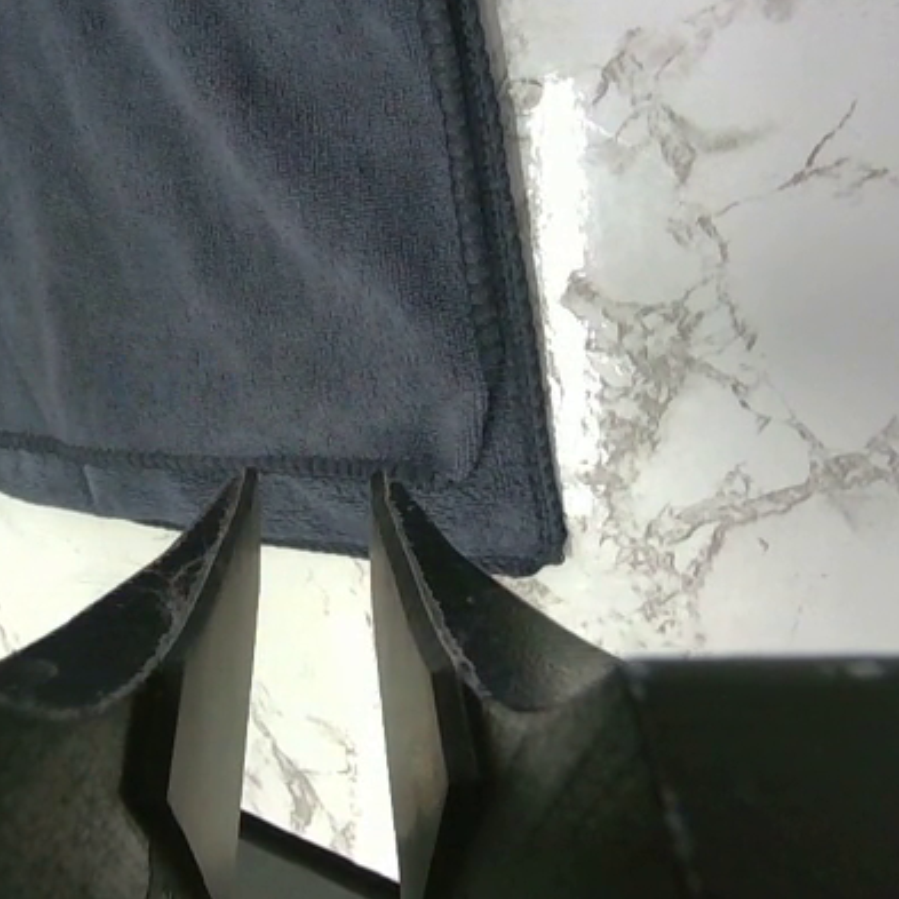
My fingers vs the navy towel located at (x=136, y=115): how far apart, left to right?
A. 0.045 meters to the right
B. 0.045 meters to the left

B.

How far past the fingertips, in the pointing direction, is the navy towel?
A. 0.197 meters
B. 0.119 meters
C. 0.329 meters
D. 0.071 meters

B.

